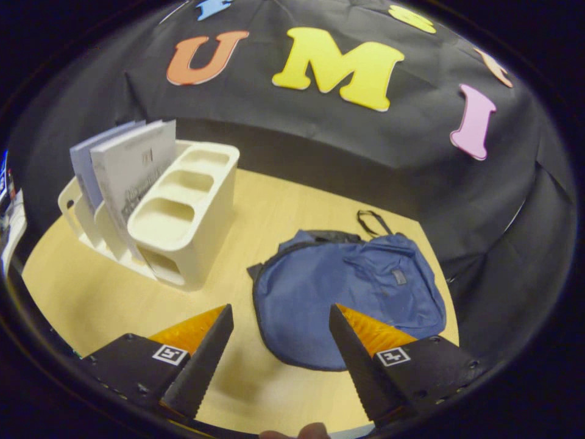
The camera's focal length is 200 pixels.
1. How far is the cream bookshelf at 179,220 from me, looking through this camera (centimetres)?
About 21.6cm from the camera.
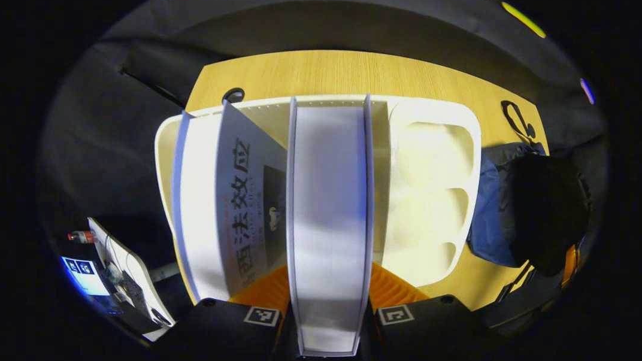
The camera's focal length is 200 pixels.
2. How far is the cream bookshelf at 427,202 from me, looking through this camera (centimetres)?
About 15.3cm from the camera.
